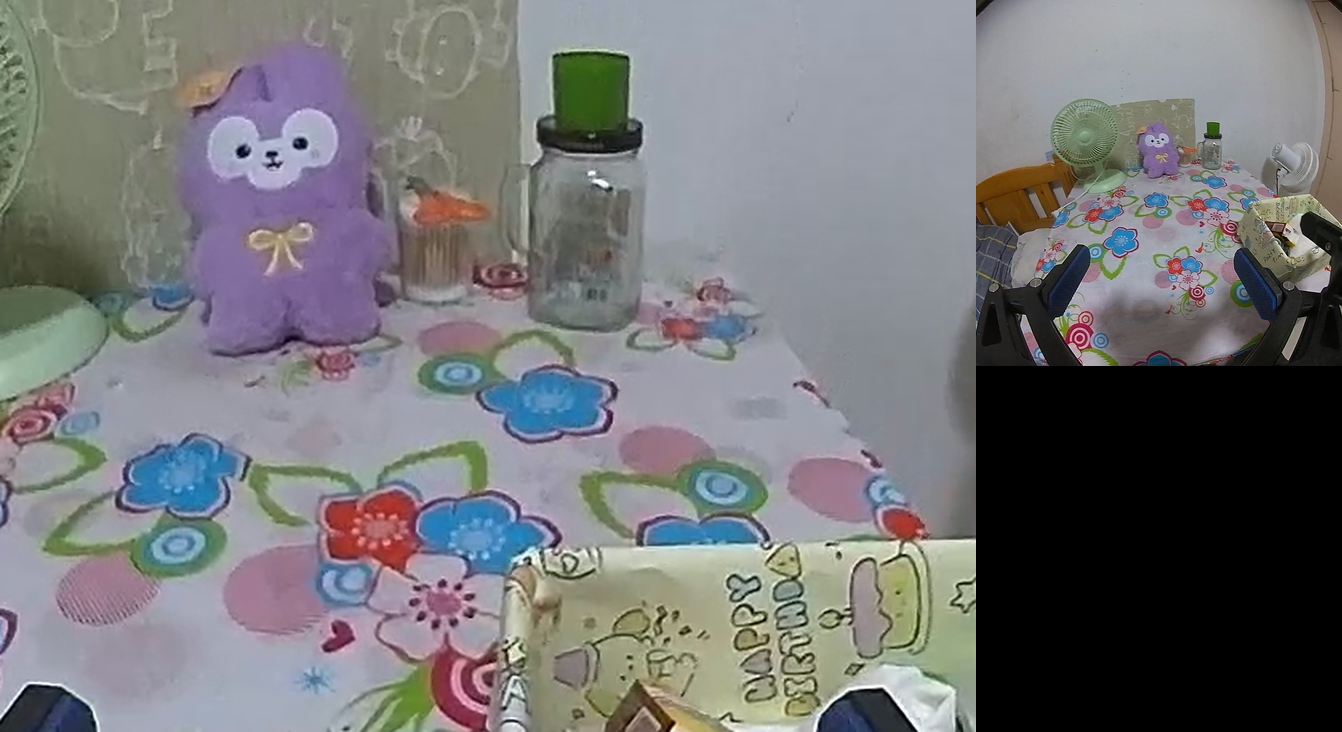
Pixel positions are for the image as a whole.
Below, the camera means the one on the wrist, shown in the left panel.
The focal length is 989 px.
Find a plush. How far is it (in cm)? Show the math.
Position in the image: (287, 216)
Edges: (189, 221), (370, 183)
Size in pixels = √((370 - 189)² + (221 - 183)²) = 185 px
True size ≈ 13.1 cm
Depth = focal length · true size / size in pixels = 989 · 13.1 / 185 = 70.0 cm
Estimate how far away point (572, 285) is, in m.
0.681
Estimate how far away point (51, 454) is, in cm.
57.2
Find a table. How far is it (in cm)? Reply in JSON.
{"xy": [206, 618], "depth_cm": 44.3}
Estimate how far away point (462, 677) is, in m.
0.407
